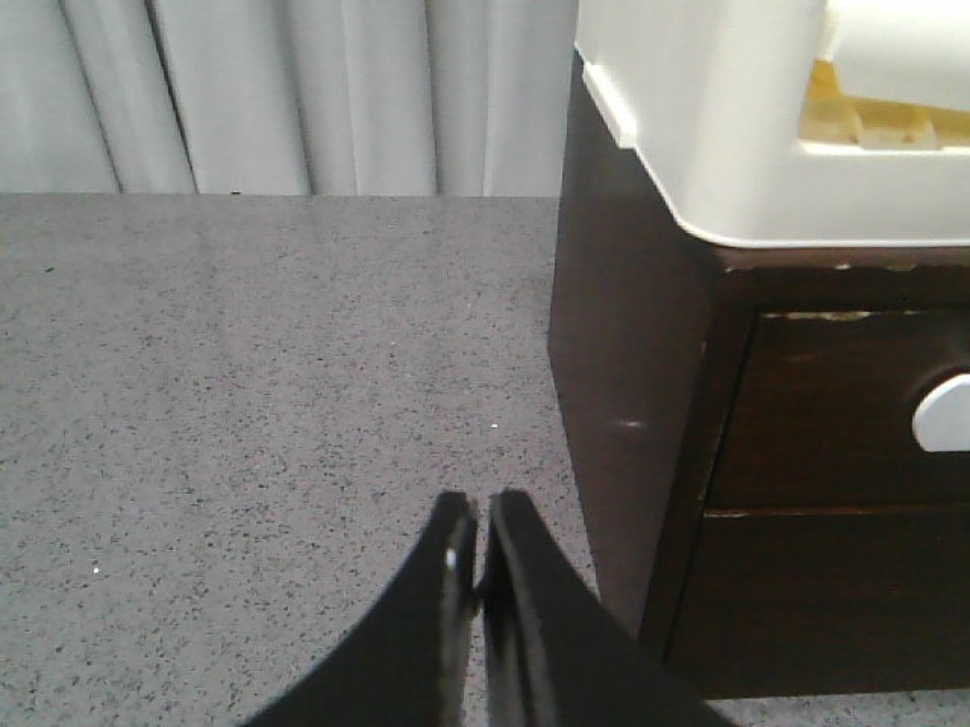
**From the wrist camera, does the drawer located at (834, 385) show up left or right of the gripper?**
Right.

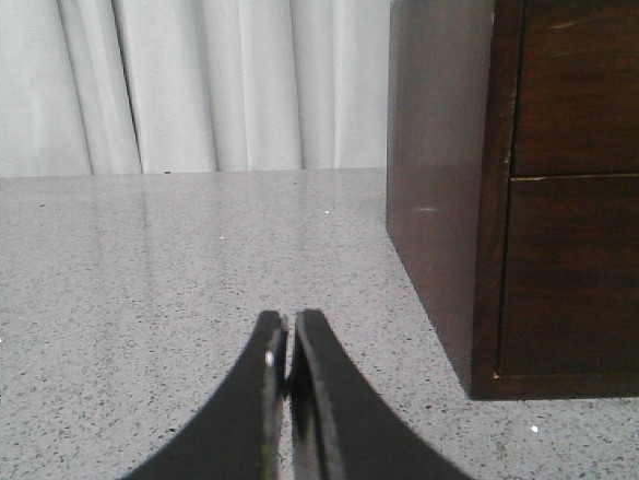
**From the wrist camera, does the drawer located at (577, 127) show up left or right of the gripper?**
Right.

